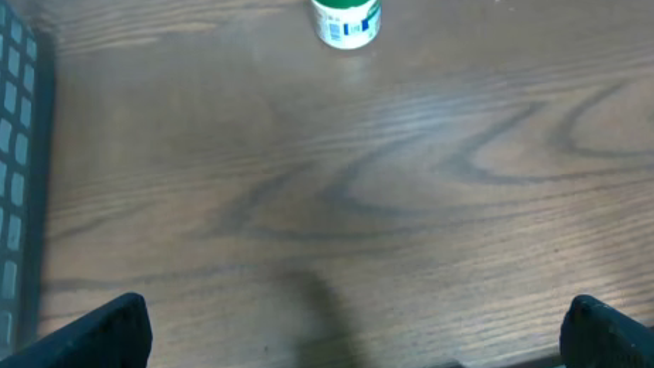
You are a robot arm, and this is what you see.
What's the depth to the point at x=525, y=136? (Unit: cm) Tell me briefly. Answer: About 40.2 cm.
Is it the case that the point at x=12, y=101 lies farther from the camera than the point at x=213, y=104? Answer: no
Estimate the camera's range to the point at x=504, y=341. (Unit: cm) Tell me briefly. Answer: Depth: 34.7 cm.
